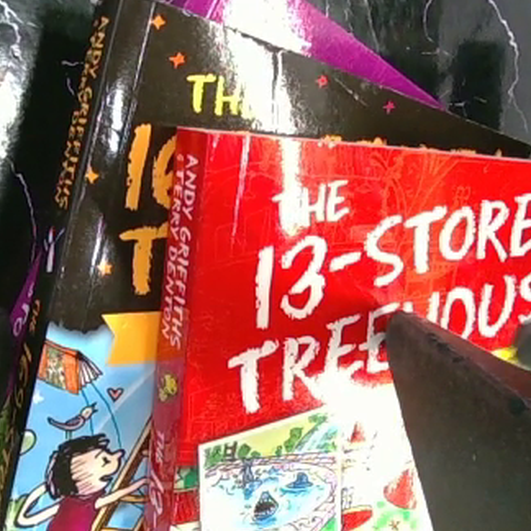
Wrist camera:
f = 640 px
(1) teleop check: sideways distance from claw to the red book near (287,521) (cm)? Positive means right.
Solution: 2.0
